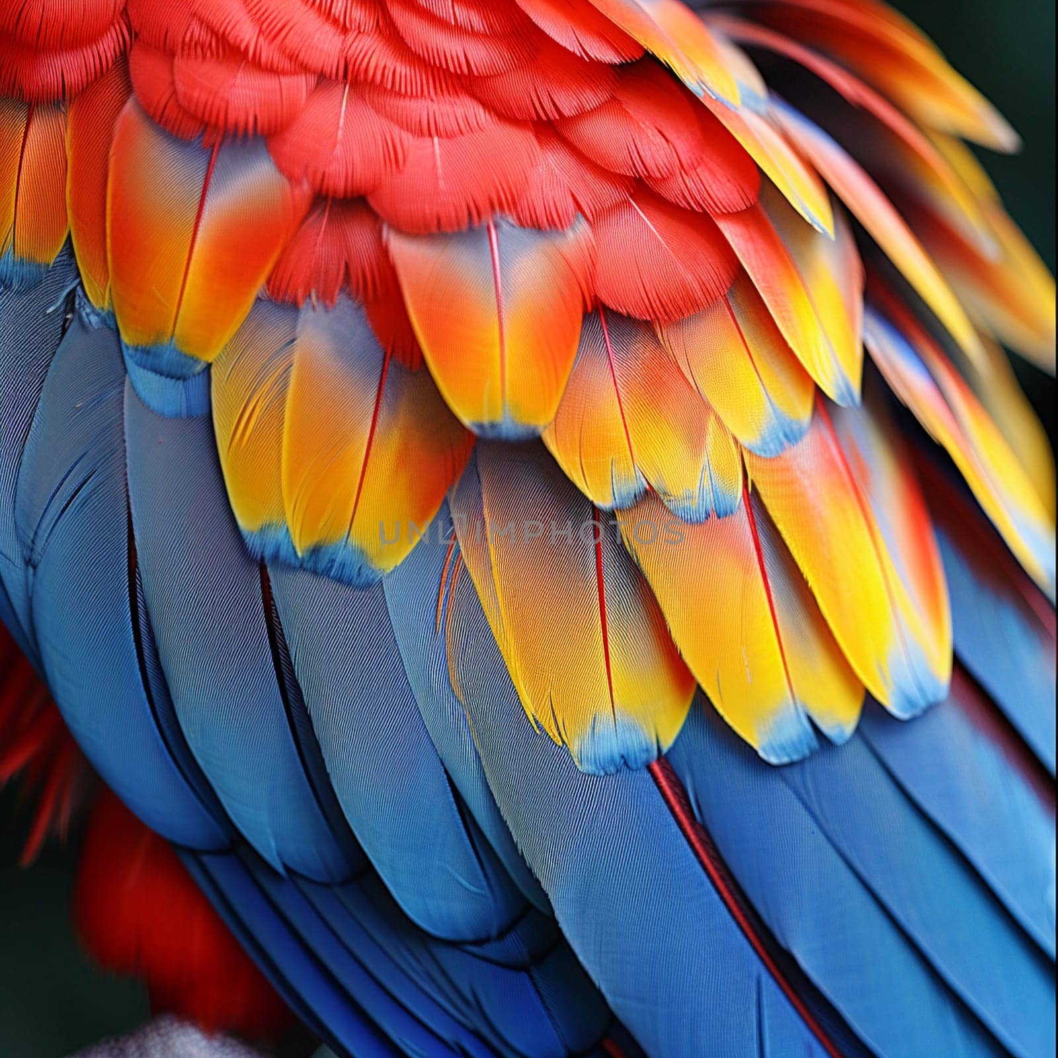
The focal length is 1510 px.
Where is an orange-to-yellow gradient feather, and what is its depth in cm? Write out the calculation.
Position in the image: (569, 608)
Edge pixels: (483, 444), (648, 758)
Size in pixels = √((648 - 483)² + (758 - 444)²) = 355 px
Physical size ≈ 6.4 cm
Depth = focal length × physical size / size in pixels = 1510 × 6.4 / 355 = 27.2 cm
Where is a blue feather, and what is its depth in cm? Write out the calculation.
Position in the image: (100, 587)
Edge pixels: (74, 317), (155, 828)
Size in pixels = √((155 - 74)² + (828 - 317)²) = 517 px
Physical size ≈ 9.3 cm
Depth = focal length × physical size / size in pixels = 1510 × 9.3 / 517 = 27.2 cm
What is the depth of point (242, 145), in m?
0.266
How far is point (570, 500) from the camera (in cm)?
27.4
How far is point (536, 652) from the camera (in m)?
0.271
